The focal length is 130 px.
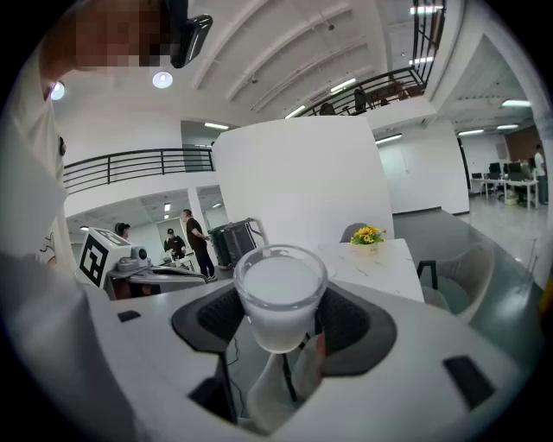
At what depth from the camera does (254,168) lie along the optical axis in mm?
2811

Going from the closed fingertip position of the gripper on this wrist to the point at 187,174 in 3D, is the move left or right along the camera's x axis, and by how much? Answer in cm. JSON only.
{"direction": "left", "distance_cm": 279.4}

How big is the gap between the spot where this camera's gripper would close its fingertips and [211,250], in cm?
400.3

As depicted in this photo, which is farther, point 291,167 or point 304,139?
point 291,167

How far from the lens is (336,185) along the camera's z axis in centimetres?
177.7

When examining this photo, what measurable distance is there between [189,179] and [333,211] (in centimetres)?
400.1

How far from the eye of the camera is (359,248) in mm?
774

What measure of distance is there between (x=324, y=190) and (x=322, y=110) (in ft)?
10.39

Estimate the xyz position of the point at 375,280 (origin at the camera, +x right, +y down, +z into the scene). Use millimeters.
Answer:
(448, 291, 495)

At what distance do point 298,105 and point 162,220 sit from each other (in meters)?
8.62

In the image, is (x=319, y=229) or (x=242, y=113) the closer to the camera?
(x=319, y=229)

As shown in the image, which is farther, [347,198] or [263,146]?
[263,146]

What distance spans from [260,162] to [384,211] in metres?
2.42

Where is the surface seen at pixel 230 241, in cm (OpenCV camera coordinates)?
(-102.8, 47.9, 263.4)

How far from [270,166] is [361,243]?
222.6 centimetres

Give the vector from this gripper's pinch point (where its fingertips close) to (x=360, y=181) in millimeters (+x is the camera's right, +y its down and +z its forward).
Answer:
(1090, -543, 1436)

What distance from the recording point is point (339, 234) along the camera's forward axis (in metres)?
1.94

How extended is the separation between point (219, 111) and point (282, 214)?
5.42 m

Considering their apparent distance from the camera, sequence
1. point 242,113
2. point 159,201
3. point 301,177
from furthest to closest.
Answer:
point 242,113 → point 159,201 → point 301,177

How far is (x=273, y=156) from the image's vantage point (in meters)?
2.39

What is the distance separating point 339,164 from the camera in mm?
1670

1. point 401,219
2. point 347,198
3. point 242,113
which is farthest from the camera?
point 242,113

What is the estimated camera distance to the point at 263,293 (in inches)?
2.84

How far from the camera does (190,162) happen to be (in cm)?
363.5

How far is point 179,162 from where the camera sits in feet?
11.00

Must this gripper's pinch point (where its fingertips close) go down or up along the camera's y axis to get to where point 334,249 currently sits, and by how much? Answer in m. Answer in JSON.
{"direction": "down", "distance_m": 0.191}

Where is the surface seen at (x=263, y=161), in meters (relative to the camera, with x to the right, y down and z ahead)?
(-0.315, -1.179, 2.580)
